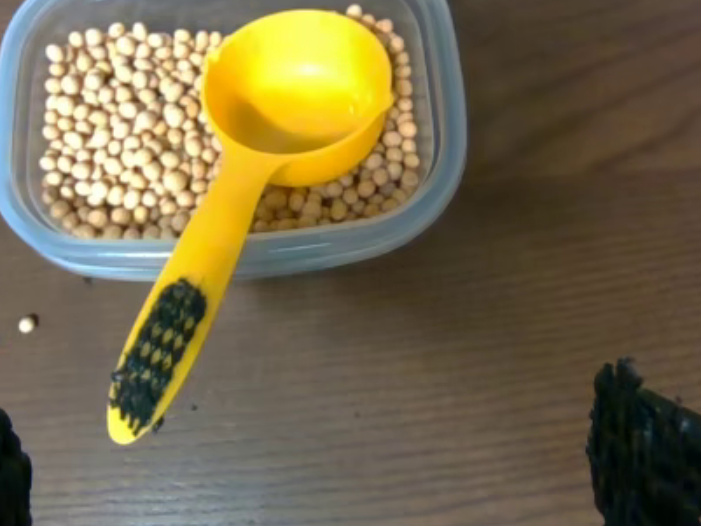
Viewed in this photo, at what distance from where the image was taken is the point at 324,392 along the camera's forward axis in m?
0.237

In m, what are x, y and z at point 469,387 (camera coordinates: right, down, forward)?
(0.048, 0.051, 0.240)

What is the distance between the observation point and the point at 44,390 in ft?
0.760

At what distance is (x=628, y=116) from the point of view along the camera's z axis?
268mm

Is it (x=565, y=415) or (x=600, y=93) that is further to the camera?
(x=600, y=93)

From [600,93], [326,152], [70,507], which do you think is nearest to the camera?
[326,152]

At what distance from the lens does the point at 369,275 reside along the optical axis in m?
0.248

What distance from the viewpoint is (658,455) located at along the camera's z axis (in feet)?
0.266

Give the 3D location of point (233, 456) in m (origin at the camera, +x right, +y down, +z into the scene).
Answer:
(-0.048, 0.079, 0.230)

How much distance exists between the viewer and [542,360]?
0.799 ft

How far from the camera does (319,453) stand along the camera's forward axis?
23.2cm

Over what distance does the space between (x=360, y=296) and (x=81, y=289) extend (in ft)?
0.407

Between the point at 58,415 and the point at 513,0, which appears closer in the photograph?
the point at 58,415

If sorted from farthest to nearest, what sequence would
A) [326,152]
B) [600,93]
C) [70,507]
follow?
[600,93] > [70,507] > [326,152]

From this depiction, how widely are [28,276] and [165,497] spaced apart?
0.114 meters

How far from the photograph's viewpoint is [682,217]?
0.259 m

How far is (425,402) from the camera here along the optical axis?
0.238 m

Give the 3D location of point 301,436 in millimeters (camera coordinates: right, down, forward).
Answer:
(-21, 71, 233)

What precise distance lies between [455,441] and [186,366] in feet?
0.407

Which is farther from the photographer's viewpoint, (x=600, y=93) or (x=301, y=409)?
(x=600, y=93)

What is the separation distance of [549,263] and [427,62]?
0.106 meters

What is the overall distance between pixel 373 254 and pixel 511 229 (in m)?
0.098

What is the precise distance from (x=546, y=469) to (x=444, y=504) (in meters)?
0.042
